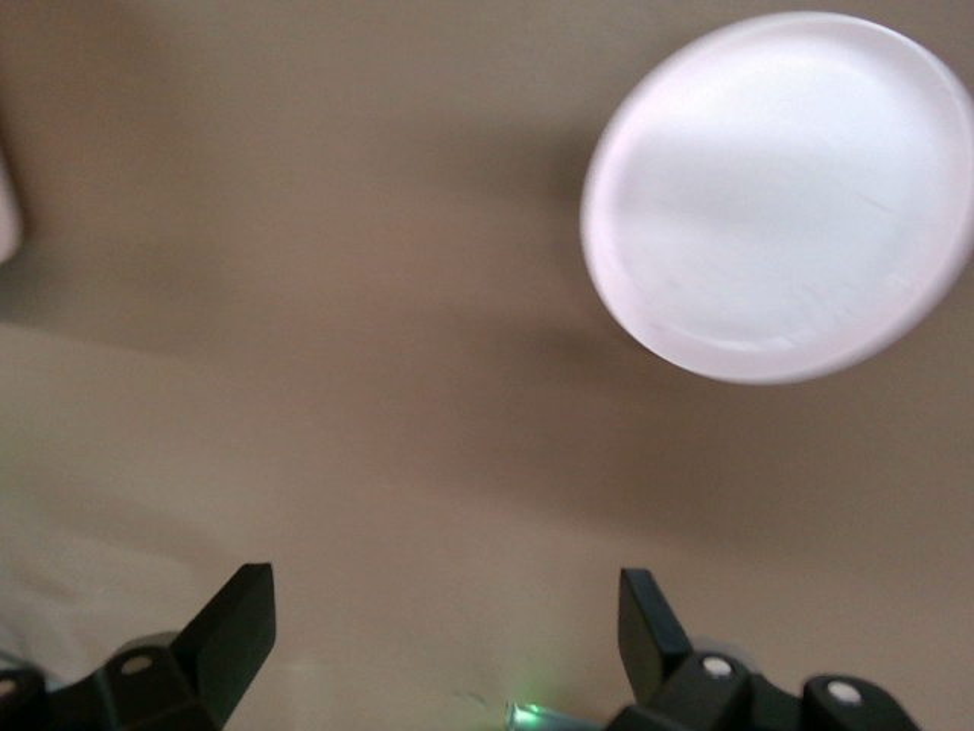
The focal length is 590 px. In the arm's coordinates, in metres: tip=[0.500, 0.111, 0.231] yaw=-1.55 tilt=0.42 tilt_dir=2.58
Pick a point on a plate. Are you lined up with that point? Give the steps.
Plate: at (779, 197)
Where the gripper would land: (557, 300)
Offset right in the picture ~ 0.116 m
Offset up in the picture ~ 0.068 m
Picture right, in the arm's axes = (cos(yaw), sin(yaw)) = (cos(-1.55), sin(-1.55)) = (0.021, -1.000)
Picture up, in the arm's axes = (-sin(yaw), cos(yaw)) = (1.000, 0.021)
Move = offset right * picture right + offset up * picture up = 0.116 * (0.021, -1.000) + 0.068 * (1.000, 0.021) = (0.070, -0.115) m
Goal = tip + move = (0.500, 0.111) + (0.070, -0.115) = (0.570, -0.004) m
Length of the move = sqrt(0.070**2 + (-0.115)**2) = 0.135 m
Lined up (within 0.02 m)? 0.135 >= 0.02, so no
